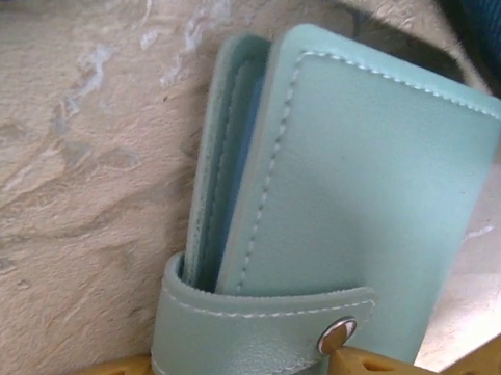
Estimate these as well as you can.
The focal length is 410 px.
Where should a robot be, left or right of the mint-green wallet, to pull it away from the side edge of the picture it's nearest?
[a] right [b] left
b

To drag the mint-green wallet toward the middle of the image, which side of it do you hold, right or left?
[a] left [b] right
a

